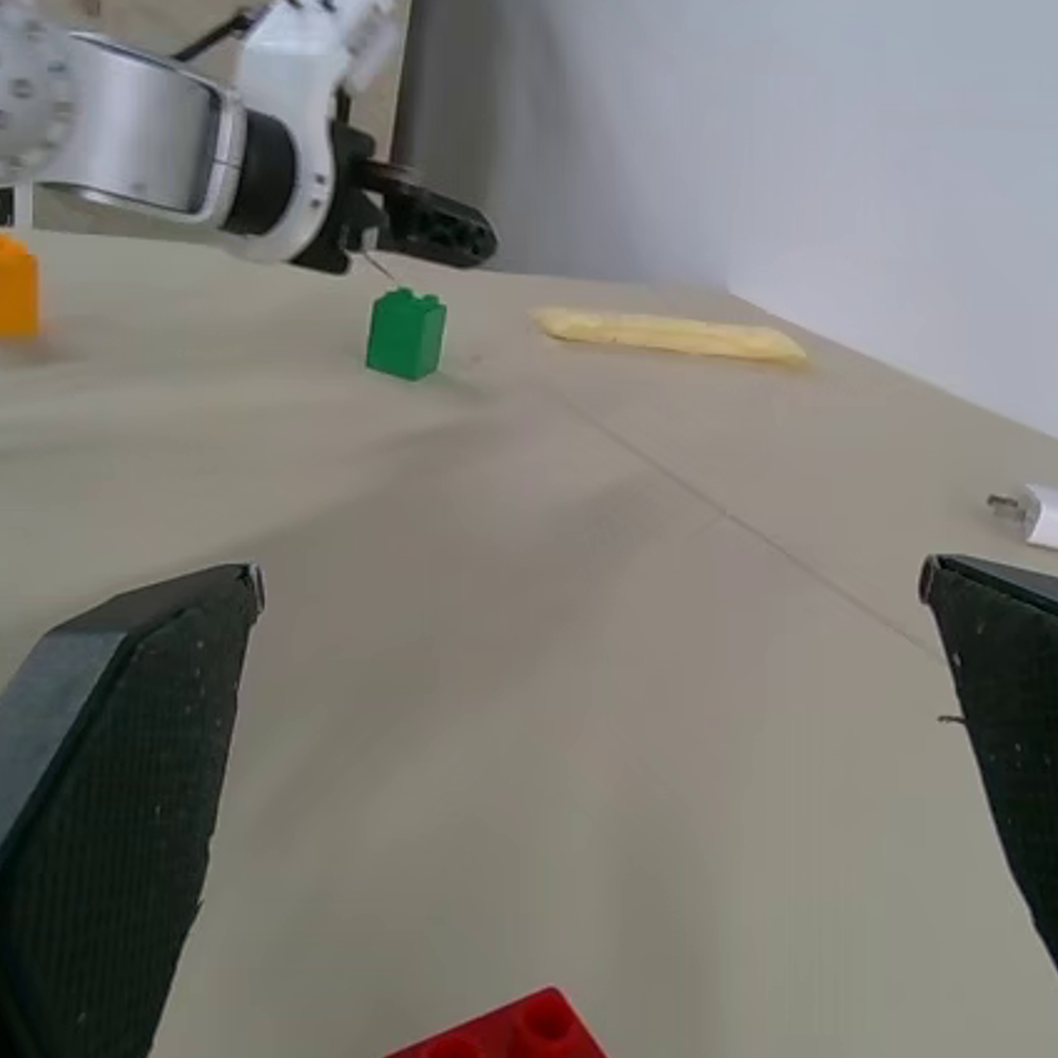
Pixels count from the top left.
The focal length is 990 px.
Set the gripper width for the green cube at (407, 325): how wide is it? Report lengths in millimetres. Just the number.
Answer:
37
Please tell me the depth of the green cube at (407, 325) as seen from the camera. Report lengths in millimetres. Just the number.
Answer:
519
